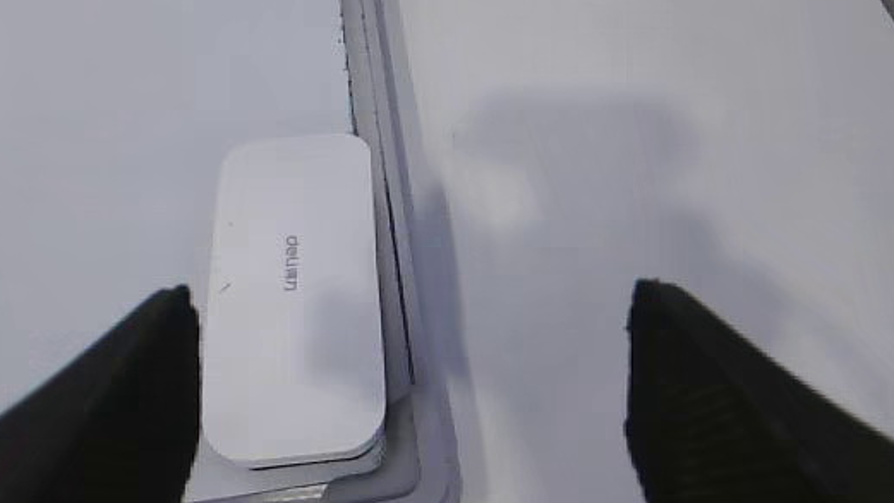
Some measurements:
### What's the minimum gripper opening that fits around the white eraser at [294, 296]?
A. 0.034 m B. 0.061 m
B. 0.061 m

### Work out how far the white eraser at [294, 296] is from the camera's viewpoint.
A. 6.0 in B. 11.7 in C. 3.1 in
B. 11.7 in

